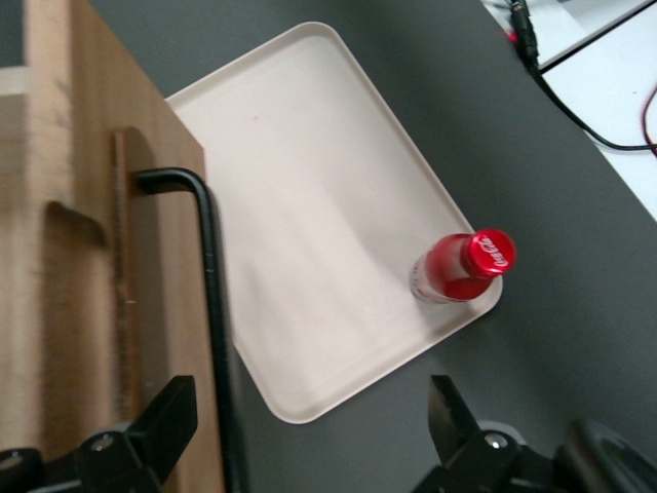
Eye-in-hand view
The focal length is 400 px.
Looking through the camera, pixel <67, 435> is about 12 cm away.
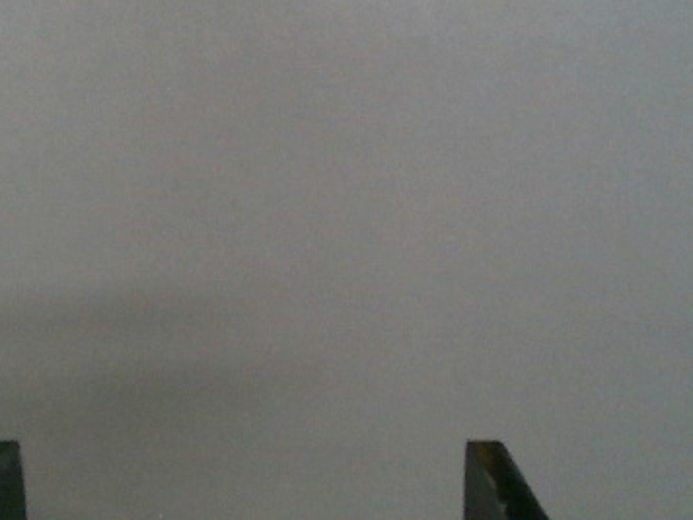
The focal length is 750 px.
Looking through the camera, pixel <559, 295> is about 64 cm away.
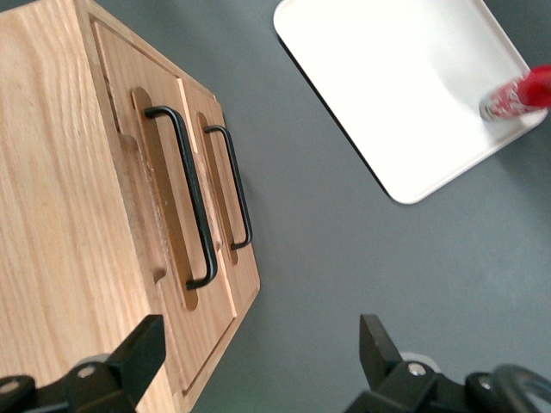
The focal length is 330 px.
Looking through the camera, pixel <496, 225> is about 53 cm away.
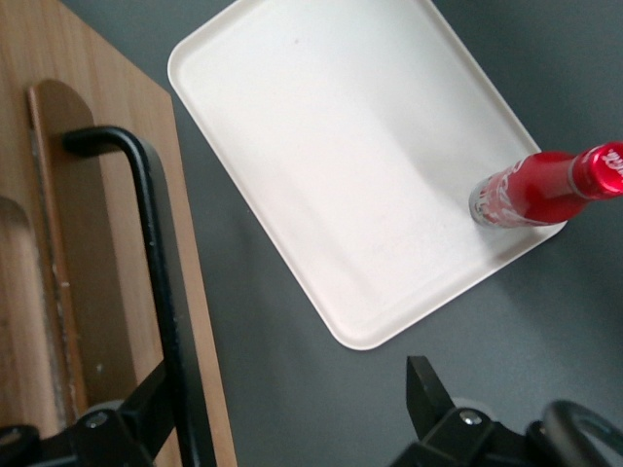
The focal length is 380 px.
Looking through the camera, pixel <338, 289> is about 39 cm away.
